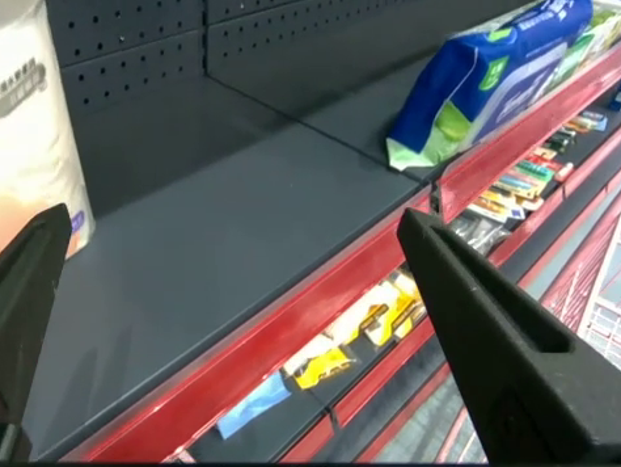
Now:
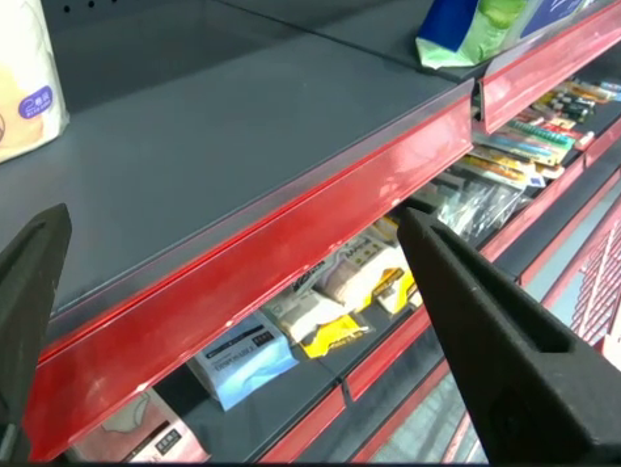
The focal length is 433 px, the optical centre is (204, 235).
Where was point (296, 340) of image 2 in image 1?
[289, 373]
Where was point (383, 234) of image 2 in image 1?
hidden
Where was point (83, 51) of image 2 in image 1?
[101, 143]
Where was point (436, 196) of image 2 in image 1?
hidden
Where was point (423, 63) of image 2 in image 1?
[391, 164]
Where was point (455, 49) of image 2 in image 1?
[418, 151]
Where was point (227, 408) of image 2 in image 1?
[225, 436]
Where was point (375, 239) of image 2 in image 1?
hidden
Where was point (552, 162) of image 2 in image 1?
[531, 194]
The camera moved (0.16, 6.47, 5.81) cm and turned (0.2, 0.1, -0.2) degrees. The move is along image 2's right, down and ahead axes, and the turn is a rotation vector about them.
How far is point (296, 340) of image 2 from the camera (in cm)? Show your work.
Match in image 1: (289, 373)
Lens distortion: small
Without the rotation = (289, 373) rotated by (-0.2, -0.1, 0.2) degrees = (288, 375)
Parallax in y = 375 - 340 = 35 px
Pixels from centre = 375 - 235 = 140 px
Depth = (focal length * move down - pixels from centre * move ahead) / parallax = (433 * 6.47 - 140 * 5.81) / 35 = (2801.51 - 813.4) / 35 = 1988.11 / 35 = 56.8 cm
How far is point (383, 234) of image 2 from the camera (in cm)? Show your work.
Match in image 1: hidden, so can't triangulate
Estimated depth ~ 68.7 cm
